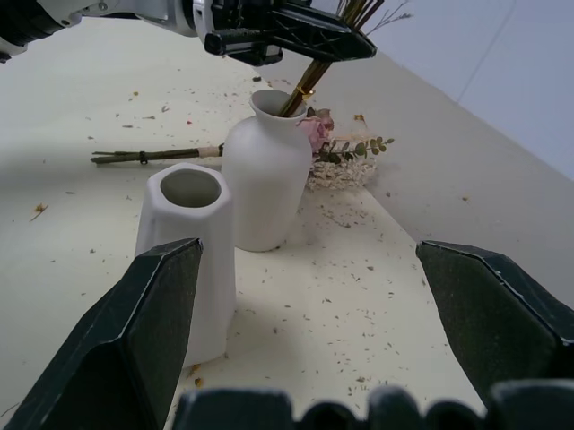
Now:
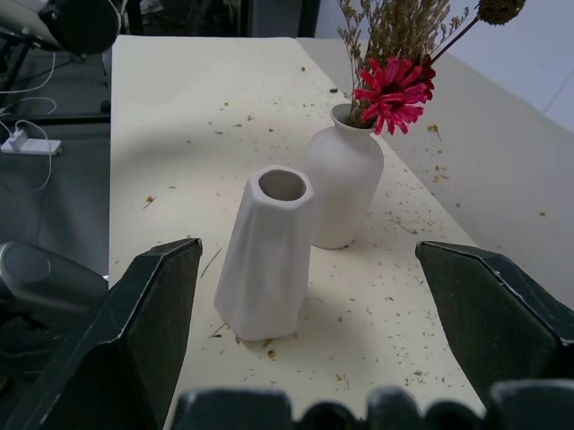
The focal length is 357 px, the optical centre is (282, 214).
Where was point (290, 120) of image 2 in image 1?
[210, 111]
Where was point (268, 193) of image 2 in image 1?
[173, 199]
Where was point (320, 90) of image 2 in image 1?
[242, 78]
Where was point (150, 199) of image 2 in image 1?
[40, 208]
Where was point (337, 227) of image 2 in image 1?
[266, 227]
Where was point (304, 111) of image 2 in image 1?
[226, 101]
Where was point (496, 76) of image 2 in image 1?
[413, 66]
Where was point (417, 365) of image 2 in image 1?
[359, 371]
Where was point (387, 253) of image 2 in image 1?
[321, 251]
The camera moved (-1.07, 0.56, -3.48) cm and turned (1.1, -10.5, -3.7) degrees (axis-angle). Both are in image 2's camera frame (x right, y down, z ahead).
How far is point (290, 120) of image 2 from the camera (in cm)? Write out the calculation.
Match in image 1: (210, 111)
Lens distortion: small
Without the rotation = (210, 111) rotated by (-1.1, 10.5, 3.7) degrees = (283, 118)
Shift in x = 283 − 290 = -7 px, too small to triangulate
Depth by eye ≈ 53.7 cm
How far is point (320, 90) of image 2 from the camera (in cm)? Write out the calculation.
Match in image 1: (242, 78)
Lens distortion: small
Without the rotation = (242, 78) rotated by (-1.1, 10.5, 3.7) degrees = (316, 86)
Shift in x = 316 − 320 = -4 px, too small to triangulate
Depth by eye ≈ 63.2 cm
